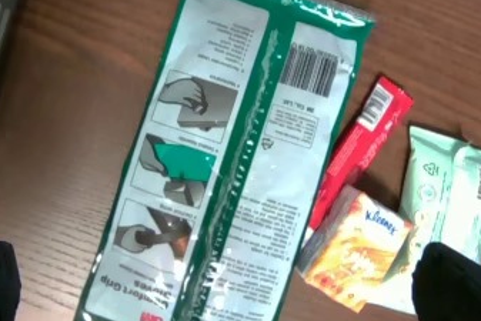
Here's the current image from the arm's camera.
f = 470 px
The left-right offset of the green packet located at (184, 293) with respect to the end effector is 2.0 cm to the left.
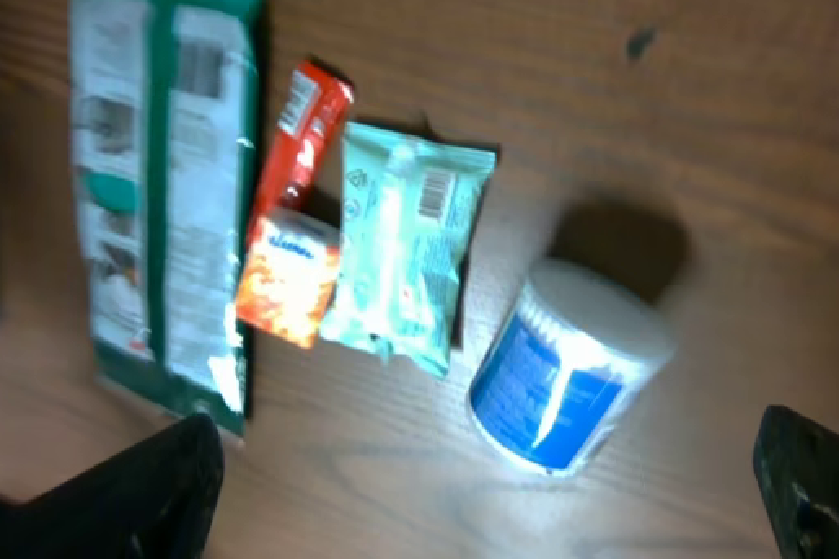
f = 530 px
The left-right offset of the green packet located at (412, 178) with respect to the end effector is 3.7 cm to the left.
